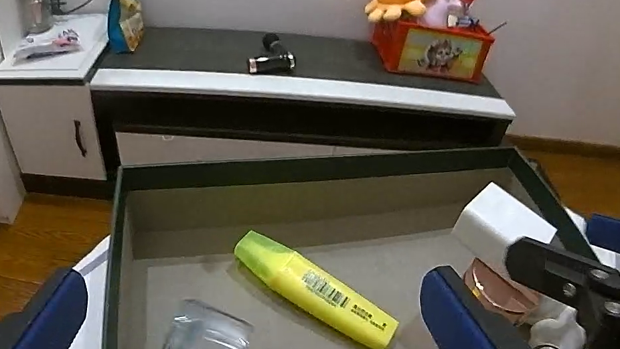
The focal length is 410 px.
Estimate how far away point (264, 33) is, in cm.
122.8
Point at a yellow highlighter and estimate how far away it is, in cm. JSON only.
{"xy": [284, 268], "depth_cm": 21.8}
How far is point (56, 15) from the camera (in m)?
1.177
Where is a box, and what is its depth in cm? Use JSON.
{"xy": [410, 48], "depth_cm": 105.5}
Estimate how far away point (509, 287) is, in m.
0.170
